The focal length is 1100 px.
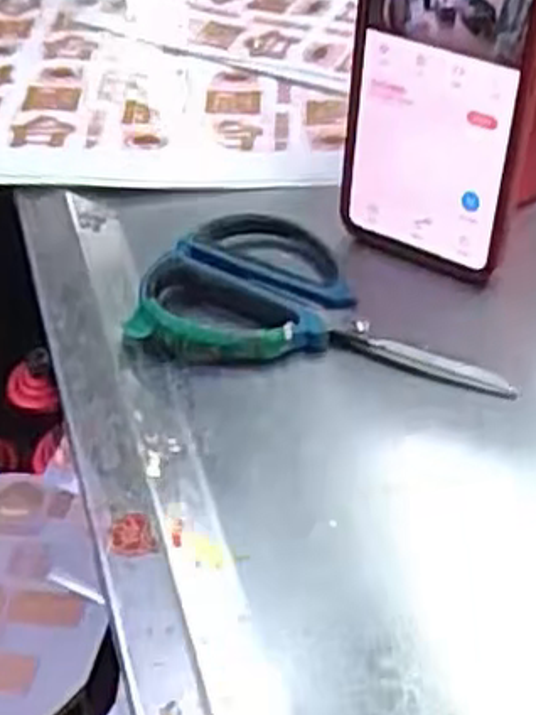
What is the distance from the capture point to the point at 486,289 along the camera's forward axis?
1.595ft

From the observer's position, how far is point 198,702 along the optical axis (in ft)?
1.148

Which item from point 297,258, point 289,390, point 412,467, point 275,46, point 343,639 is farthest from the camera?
point 275,46

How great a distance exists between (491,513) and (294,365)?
112 mm

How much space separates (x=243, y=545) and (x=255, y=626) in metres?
0.035

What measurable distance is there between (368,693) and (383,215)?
0.767ft

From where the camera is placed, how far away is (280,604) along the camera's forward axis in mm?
377

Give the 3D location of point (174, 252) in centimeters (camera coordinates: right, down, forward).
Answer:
(-4.1, -4.7, 49.9)

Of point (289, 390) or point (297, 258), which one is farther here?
point (297, 258)

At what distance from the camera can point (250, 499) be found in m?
0.412

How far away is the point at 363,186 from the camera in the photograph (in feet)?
1.654

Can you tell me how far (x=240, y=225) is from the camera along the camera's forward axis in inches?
20.19

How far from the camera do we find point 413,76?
1.518 ft

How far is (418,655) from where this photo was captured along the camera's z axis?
35.1 centimetres

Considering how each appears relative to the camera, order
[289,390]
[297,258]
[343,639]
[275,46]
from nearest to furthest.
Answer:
1. [343,639]
2. [289,390]
3. [297,258]
4. [275,46]

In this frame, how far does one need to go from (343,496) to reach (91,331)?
5.34 inches

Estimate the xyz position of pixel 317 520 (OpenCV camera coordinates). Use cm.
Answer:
(1.8, 6.0, 40.1)

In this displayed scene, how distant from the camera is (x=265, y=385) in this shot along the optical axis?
454 mm

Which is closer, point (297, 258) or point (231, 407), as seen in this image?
point (231, 407)

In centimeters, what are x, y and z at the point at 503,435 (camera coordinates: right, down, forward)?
(9.1, 3.0, 41.9)

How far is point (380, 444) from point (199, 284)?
4.63 inches

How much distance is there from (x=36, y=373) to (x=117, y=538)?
700 mm

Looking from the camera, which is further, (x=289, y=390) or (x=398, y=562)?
(x=289, y=390)
